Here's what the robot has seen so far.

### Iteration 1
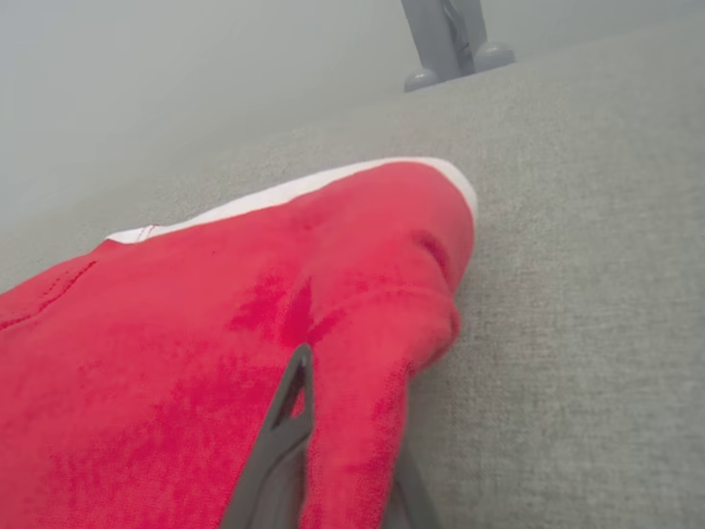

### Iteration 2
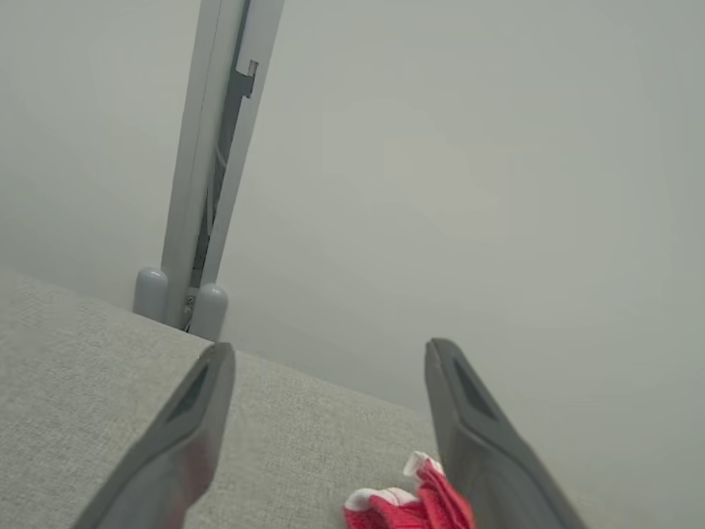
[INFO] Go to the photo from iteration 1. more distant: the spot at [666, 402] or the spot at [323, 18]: The spot at [323, 18]
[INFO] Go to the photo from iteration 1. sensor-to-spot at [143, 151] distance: 709 millimeters
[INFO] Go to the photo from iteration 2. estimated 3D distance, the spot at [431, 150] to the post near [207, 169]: 252 millimeters
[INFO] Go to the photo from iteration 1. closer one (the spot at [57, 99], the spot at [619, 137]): The spot at [619, 137]
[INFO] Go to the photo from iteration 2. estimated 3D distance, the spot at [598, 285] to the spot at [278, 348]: 404 millimeters
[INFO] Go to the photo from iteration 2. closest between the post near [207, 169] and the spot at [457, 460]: The spot at [457, 460]
